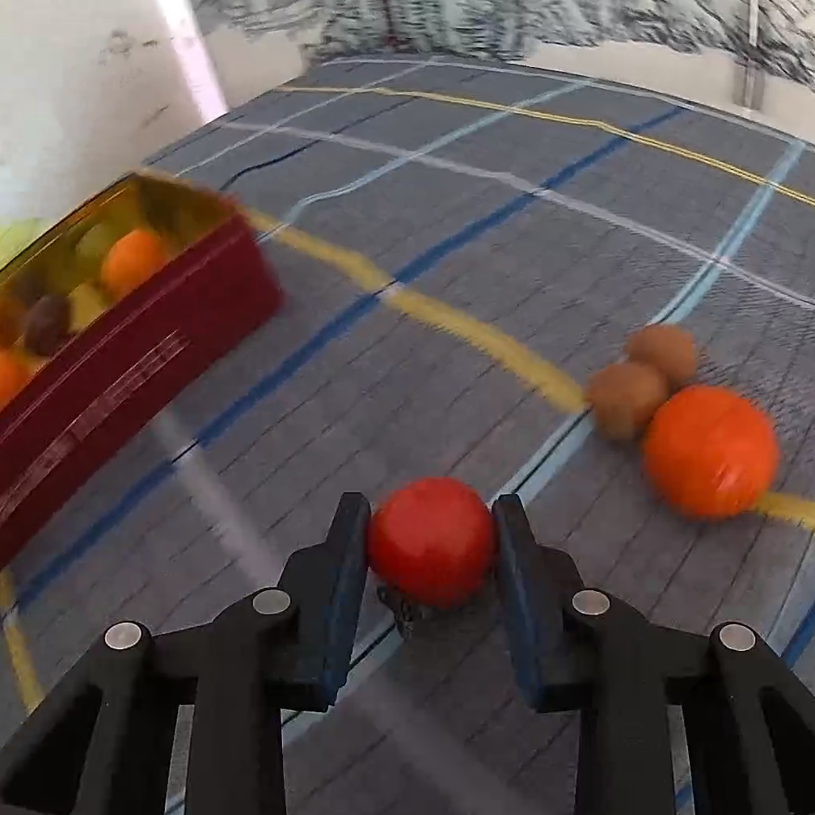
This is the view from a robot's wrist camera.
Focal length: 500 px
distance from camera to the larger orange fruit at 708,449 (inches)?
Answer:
approximately 4.3 in
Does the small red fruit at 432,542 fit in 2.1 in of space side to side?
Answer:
yep
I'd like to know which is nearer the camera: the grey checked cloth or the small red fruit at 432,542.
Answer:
the small red fruit
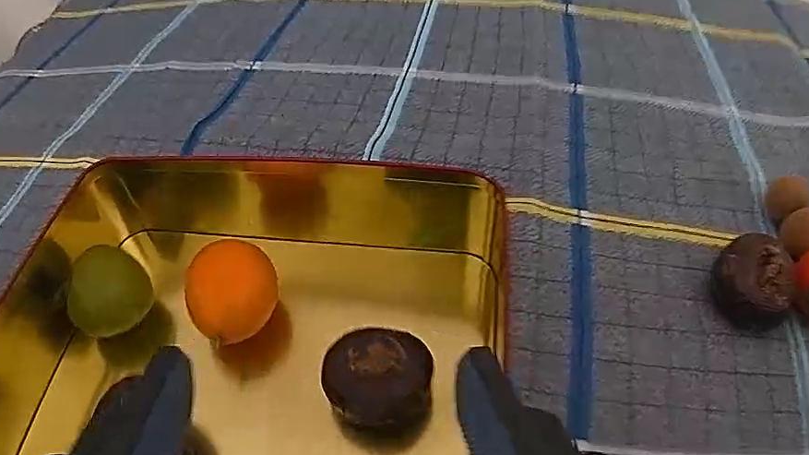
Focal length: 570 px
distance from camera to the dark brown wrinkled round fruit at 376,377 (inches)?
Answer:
approximately 6.9 in
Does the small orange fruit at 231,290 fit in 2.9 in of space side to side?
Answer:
yep
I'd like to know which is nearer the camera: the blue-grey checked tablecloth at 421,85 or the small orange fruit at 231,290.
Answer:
the small orange fruit
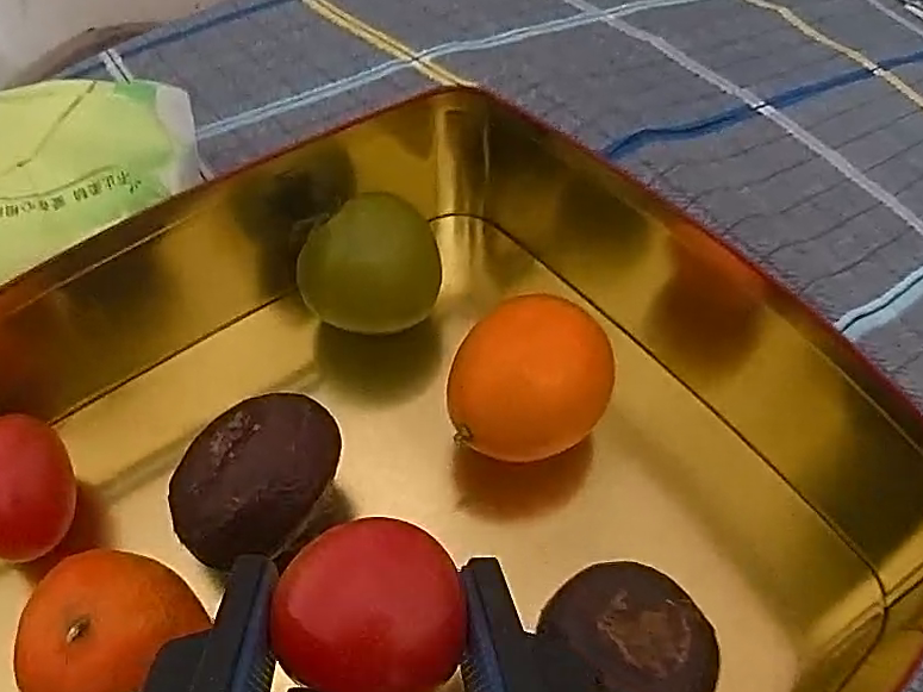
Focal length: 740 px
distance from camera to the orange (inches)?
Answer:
approximately 4.8 in
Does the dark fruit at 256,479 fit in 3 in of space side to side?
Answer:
yep
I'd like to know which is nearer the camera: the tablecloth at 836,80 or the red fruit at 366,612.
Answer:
the red fruit
